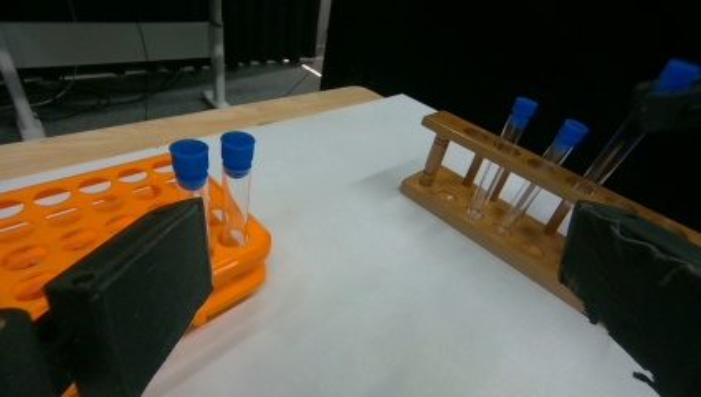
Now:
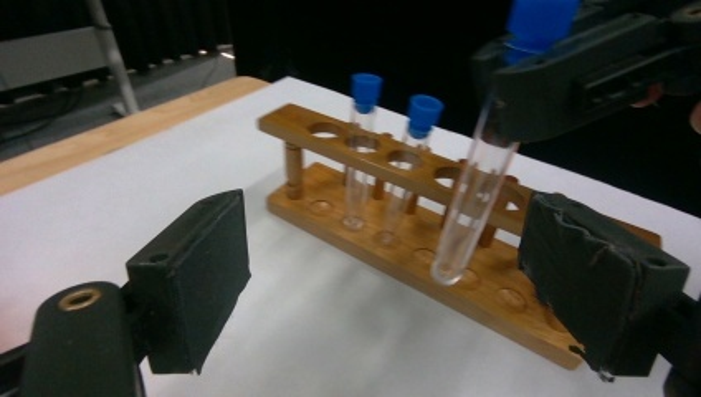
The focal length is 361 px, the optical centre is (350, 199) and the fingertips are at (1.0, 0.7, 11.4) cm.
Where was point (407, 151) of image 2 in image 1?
[542, 161]
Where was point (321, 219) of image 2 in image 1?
[447, 205]
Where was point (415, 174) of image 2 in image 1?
[552, 178]
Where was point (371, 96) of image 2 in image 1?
[526, 115]
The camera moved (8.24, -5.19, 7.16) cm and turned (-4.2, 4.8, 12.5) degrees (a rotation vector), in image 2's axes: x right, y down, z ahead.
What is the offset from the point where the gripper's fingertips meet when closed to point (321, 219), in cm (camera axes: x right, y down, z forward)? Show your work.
In image 1: (447, 205)
Lens distortion: small
Without the rotation = (447, 205) rotated by (4.2, -4.8, -12.5) degrees = (412, 161)
Shift in x = 412 − 321 = 91 px
Pixels from centre = 412 − 350 = 62 px
Depth = (focal length × move right − pixels from centre × move ahead) / shift = (361 × 8.24 − 62 × 7.16) / 91 = (2974.64 − 443.92) / 91 = 2530.72 / 91 = 27.8 cm
Right of the camera = (x − centre x) × depth / focal length = (321 − 350) × 27.8 / 361 = -2.2 cm
Down from the camera = (y − centre y) × depth / focal length = (219 − 199) × 27.8 / 361 = 1.5 cm
From the fingertips = (right, down, depth) − fingertips = (-2.2, 1.5, 27.8) − (1.0, 0.7, 11.4) = (-3.2, 0.8, 16.4) cm
Between the fingers? no
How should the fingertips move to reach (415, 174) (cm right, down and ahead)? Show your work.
In image 1: (552, 178)
Lens distortion: small
Without the rotation = (552, 178) rotated by (4.2, -4.8, -12.5) degrees = (504, 114)
Shift in x = 504 − 415 = 89 px
Pixels from centre = 504 − 350 = 154 px
Depth = (focal length × move right − pixels from centre × move ahead) / shift = (361 × 8.24 − 154 × 7.16) / 89 = (2974.64 − 1102.64) / 89 = 1872 / 89 = 21.0 cm
Right of the camera = (x − centre x) × depth / focal length = (415 − 350) × 21.0 / 361 = 3.8 cm
Down from the camera = (y − centre y) × depth / focal length = (174 − 199) × 21.0 / 361 = -1.5 cm
From the fingertips = (right, down, depth) − fingertips = (3.8, -1.5, 21.0) − (1.0, 0.7, 11.4) = (2.8, -2.2, 9.6) cm
Between the fingers? no
